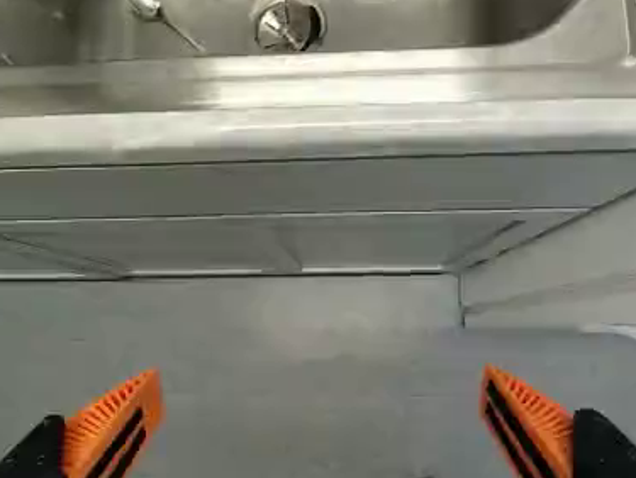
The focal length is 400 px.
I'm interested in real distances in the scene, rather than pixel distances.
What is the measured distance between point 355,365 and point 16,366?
3.340ft

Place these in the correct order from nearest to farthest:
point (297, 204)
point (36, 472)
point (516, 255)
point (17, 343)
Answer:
point (36, 472) < point (297, 204) < point (516, 255) < point (17, 343)

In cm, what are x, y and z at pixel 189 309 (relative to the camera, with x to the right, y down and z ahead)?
(-38.4, 21.3, 118.8)

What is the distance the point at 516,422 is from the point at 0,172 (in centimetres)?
43.1

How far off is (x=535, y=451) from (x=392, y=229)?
487 millimetres

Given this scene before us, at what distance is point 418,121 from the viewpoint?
0.312 metres

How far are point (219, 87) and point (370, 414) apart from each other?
101.1cm

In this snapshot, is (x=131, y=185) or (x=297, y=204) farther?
(x=297, y=204)

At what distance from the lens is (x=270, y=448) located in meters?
1.090

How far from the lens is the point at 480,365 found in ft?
3.652

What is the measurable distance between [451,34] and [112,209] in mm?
484

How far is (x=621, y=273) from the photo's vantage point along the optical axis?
47.0cm

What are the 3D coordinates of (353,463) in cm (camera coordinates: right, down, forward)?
(9.9, 63.0, 107.1)

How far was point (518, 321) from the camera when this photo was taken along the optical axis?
775 millimetres

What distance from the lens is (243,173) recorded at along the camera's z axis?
37.4 cm

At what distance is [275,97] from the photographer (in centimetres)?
32.2

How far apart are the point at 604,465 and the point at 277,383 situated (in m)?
1.101

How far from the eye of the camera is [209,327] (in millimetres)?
1173

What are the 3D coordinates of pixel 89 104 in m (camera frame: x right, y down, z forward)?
(-0.180, -0.104, 0.331)

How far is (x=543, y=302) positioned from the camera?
667 mm

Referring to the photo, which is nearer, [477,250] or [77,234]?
[77,234]

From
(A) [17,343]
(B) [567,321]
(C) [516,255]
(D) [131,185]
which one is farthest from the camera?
(A) [17,343]
